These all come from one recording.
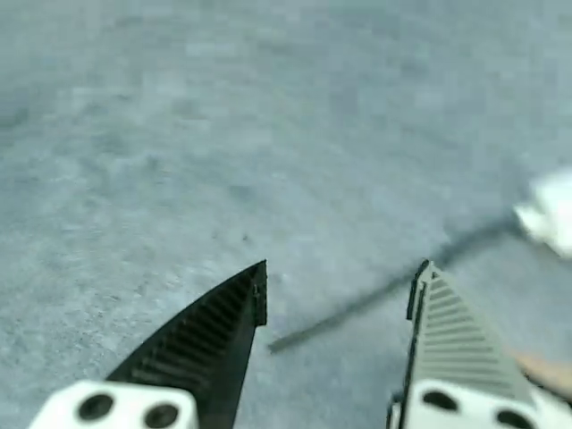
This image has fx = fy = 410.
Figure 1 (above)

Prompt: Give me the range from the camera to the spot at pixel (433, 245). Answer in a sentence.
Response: The spot at pixel (433, 245) sits 7.8 in from the camera.

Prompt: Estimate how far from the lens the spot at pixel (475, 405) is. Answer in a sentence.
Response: From the viewpoint of this photo, the spot at pixel (475, 405) is 2.8 in away.

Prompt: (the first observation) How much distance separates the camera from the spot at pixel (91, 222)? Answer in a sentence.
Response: The camera sees the spot at pixel (91, 222) at a depth of 7.7 in.

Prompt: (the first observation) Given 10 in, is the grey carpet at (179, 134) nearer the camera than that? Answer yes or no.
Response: Yes

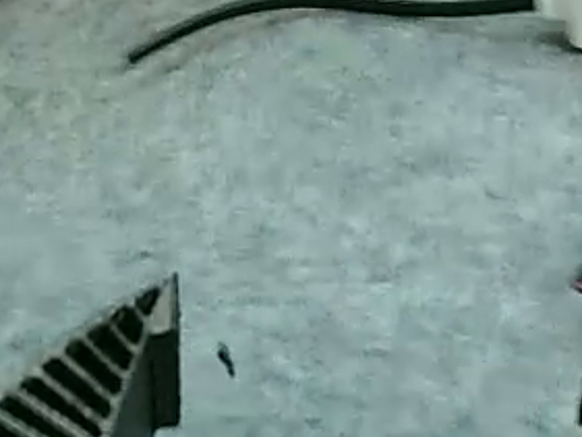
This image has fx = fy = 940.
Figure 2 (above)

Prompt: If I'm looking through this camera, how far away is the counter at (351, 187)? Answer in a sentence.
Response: The counter at (351, 187) has a depth from the camera of 9.3 in.

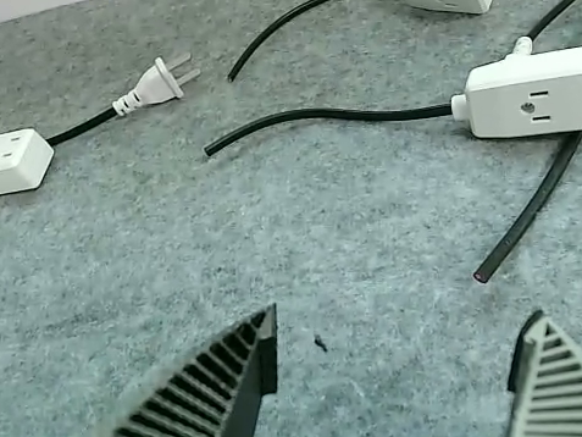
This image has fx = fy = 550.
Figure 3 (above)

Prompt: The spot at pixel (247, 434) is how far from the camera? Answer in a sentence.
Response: From the viewpoint of this photo, the spot at pixel (247, 434) is 4.4 in away.

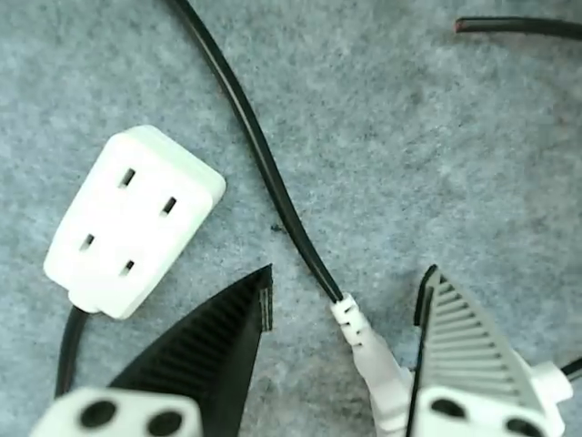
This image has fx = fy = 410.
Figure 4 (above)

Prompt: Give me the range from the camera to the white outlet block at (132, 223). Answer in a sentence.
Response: By my estimate, the white outlet block at (132, 223) is 4.7 in from the camera.

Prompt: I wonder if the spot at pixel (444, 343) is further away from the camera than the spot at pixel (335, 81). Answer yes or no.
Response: No

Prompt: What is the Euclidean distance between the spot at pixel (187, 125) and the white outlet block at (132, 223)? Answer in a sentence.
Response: The estimated distance from the white outlet block at (132, 223) to the spot at pixel (187, 125) is 1.3 in.

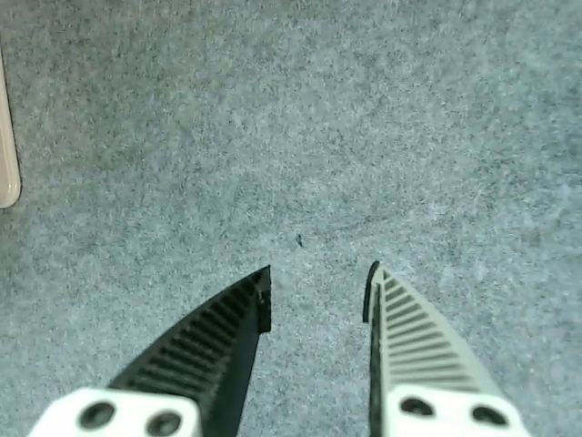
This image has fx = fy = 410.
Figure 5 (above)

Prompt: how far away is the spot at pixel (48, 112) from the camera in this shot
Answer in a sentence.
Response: Looking through the camera, the spot at pixel (48, 112) is about 10.3 in away.

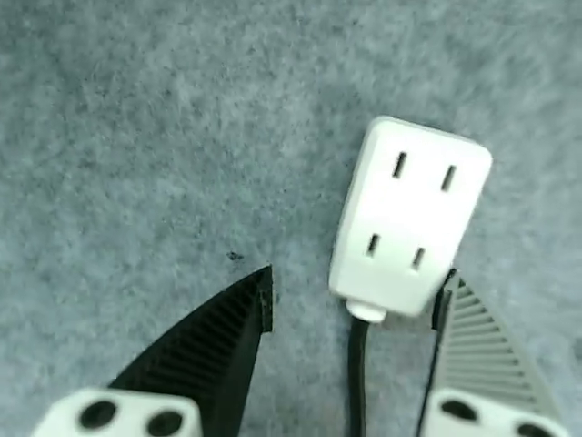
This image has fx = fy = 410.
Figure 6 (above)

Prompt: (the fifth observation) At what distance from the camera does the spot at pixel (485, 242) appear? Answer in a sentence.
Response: The spot at pixel (485, 242) is at a depth of 7.7 in.

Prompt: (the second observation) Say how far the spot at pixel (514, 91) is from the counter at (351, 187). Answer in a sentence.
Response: The direct distance between the spot at pixel (514, 91) and the counter at (351, 187) works out to 2.0 in.

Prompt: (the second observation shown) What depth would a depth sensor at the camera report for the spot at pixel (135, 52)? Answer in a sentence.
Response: The distance between the lens and the spot at pixel (135, 52) is 10.9 in.

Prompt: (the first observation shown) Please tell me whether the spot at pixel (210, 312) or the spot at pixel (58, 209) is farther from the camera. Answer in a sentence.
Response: Of the spot at pixel (210, 312) and the spot at pixel (58, 209), the one farther from the camera is the spot at pixel (58, 209).

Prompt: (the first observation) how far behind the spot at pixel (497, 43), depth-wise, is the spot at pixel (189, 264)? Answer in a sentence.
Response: How much farther the spot at pixel (189, 264) is than the spot at pixel (497, 43) from the camera: 1.7 in.

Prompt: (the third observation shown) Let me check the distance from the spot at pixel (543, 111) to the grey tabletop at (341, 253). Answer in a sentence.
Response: The Euclidean distance from the spot at pixel (543, 111) to the grey tabletop at (341, 253) measures 4.2 in.

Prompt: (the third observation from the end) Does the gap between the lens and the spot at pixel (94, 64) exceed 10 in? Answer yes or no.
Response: No

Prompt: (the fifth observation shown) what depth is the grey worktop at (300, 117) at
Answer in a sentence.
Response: The distance from the camera to the grey worktop at (300, 117) is 8.7 in.

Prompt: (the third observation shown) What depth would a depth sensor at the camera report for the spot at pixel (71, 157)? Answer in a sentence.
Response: From where the picture was taken, the spot at pixel (71, 157) is about 13.5 in away.

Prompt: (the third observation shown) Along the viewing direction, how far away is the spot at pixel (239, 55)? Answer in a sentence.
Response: The range from the camera to the spot at pixel (239, 55) is 14.4 in.

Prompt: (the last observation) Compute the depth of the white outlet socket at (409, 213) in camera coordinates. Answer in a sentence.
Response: From where the picture was taken, the white outlet socket at (409, 213) is about 4.2 in away.

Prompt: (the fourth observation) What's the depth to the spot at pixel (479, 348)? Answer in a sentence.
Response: The range from the camera to the spot at pixel (479, 348) is 3.6 in.

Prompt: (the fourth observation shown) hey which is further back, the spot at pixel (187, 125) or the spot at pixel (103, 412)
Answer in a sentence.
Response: Of the spot at pixel (187, 125) and the spot at pixel (103, 412), the one farther from the camera is the spot at pixel (187, 125).

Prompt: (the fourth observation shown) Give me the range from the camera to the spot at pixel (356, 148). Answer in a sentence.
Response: Measured from the camera, the spot at pixel (356, 148) is 4.9 in away.

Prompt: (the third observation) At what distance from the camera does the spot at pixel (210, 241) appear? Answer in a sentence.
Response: The camera sees the spot at pixel (210, 241) at a depth of 10.2 in.

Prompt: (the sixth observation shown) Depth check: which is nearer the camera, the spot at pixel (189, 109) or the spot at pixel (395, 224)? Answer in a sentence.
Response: Between the spot at pixel (189, 109) and the spot at pixel (395, 224), the one closer to the camera is the spot at pixel (395, 224).

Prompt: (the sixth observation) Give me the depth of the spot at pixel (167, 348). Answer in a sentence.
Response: Measured from the camera, the spot at pixel (167, 348) is 3.7 in away.

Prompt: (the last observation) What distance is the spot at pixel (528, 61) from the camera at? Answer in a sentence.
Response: The distance between the camera and the spot at pixel (528, 61) comes out to 4.3 in.

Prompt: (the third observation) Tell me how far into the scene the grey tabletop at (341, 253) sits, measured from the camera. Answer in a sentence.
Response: The z-distance from the camera to the grey tabletop at (341, 253) is 9.1 in.

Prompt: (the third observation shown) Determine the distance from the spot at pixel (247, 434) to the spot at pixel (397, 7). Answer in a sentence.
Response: From the spot at pixel (247, 434) to the spot at pixel (397, 7) it is 12.2 in.

